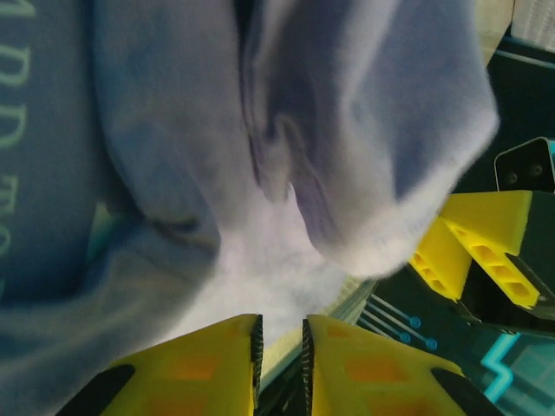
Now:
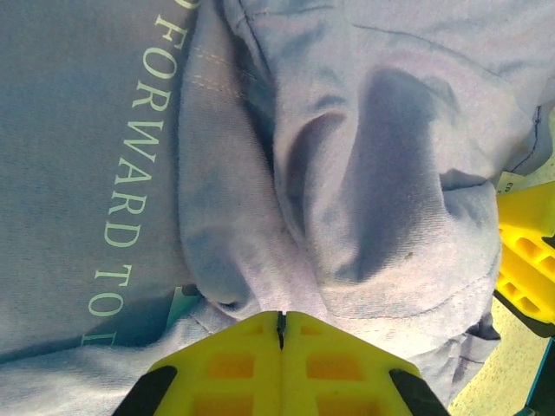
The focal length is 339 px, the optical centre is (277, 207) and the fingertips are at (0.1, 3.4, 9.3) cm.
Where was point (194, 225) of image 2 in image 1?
[129, 110]
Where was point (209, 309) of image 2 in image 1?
[153, 234]
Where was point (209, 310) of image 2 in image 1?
[154, 235]
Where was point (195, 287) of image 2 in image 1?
[132, 203]
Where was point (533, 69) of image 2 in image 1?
out of view
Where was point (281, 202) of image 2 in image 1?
[247, 81]
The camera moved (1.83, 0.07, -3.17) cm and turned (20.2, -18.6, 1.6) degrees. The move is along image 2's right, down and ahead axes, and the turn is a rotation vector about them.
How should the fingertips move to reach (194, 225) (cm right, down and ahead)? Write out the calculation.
In image 1: (129, 110)
Lens distortion: small
Without the rotation = (129, 110) rotated by (-20.2, 18.6, -1.6) degrees = (250, 238)
Shift in x = 250 - 194 = 56 px
Pixels from centre = 250 - 277 = -27 px
Depth = (focal length · move right - pixels from centre · move ahead) / shift = (339 · 1.83 - (-27) · (-3.17)) / 56 = (620.37 - 85.59) / 56 = 534.78 / 56 = 9.5 cm
Right of the camera = (x - centre x) · depth / focal length = (194 - 277) · 9.5 / 339 = -2.3 cm
Down from the camera = (y - centre y) · depth / focal length = (225 - 207) · 9.5 / 339 = 0.5 cm
Offset = (right, down, depth) - fingertips = (-2.3, 0.5, 9.5) - (0.1, 3.4, 9.3) = (-2.4, -2.9, 0.2) cm
Between the fingers? no
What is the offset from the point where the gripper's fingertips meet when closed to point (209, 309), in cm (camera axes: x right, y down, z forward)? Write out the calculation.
In image 1: (153, 234)
Lens distortion: small
Without the rotation = (153, 234) rotated by (-20.2, 18.6, -1.6) degrees = (266, 360)
Shift in x = 266 - 209 = 57 px
Pixels from centre = 266 - 277 = -11 px
Depth = (focal length · move right - pixels from centre · move ahead) / shift = (339 · 1.83 - (-11) · (-3.17)) / 57 = (620.37 - 34.87) / 57 = 585.5 / 57 = 10.3 cm
Right of the camera = (x - centre x) · depth / focal length = (209 - 277) · 10.3 / 339 = -2.1 cm
Down from the camera = (y - centre y) · depth / focal length = (309 - 207) · 10.3 / 339 = 3.1 cm
Offset = (right, down, depth) - fingertips = (-2.1, 3.1, 10.3) - (0.1, 3.4, 9.3) = (-2.2, -0.3, 1.0) cm
Between the fingers? maybe
